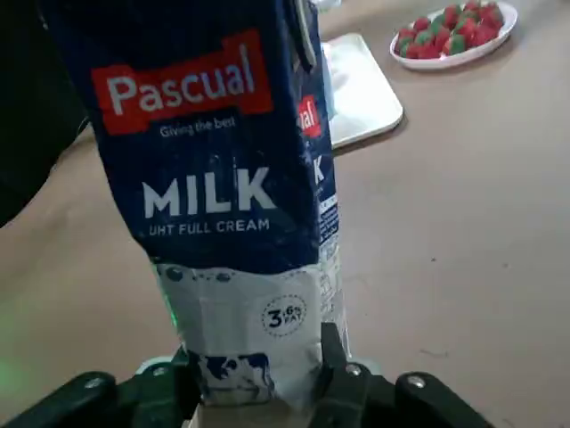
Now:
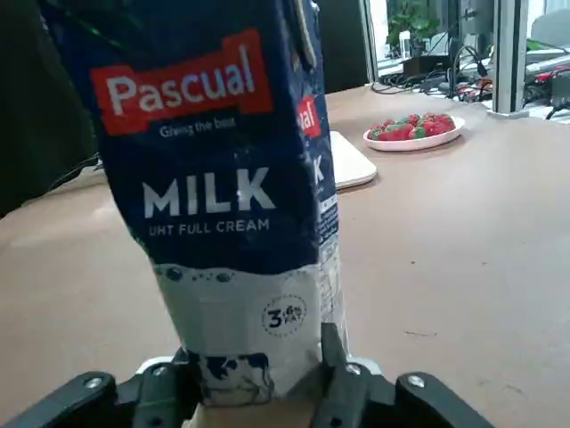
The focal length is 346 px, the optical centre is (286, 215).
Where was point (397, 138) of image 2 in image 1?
[429, 55]
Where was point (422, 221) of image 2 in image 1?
[448, 196]
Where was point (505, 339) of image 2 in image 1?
[510, 367]
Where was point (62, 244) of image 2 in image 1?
[108, 216]
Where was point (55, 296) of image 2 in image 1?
[119, 284]
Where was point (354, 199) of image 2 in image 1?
[379, 157]
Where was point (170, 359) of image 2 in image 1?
on the gripper
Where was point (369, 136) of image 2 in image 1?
[396, 49]
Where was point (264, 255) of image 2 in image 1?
moved
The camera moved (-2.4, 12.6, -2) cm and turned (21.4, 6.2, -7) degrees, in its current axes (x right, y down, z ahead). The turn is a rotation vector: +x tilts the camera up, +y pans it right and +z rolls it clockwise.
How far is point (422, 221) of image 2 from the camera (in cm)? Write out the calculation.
Match in image 1: (448, 196)
Lens distortion: small
Without the rotation = (448, 196) rotated by (-21.4, -6.2, 7) degrees = (405, 345)
Parallax in y = 345 - 221 = 124 px
Pixels from centre = 345 - 215 = 130 px
Depth = (focal length · move down - pixels from centre · move ahead) / parallax = (346 · 12.6 - 130 · (-2)) / 124 = (4359.6 - (-260)) / 124 = 4619.6 / 124 = 37.3 cm
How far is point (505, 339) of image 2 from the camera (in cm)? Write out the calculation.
Match in image 1: (510, 367)
Lens distortion: small
Without the rotation = (510, 367) rotated by (-21.4, -6.2, 7) degrees = (484, 576)
Parallax in y = 576 - 339 = 237 px
Pixels from centre = 576 - 215 = 361 px
Depth = (focal length · move down - pixels from centre · move ahead) / parallax = (346 · 12.6 - 361 · (-2)) / 237 = (4359.6 - (-722)) / 237 = 5081.6 / 237 = 21.4 cm
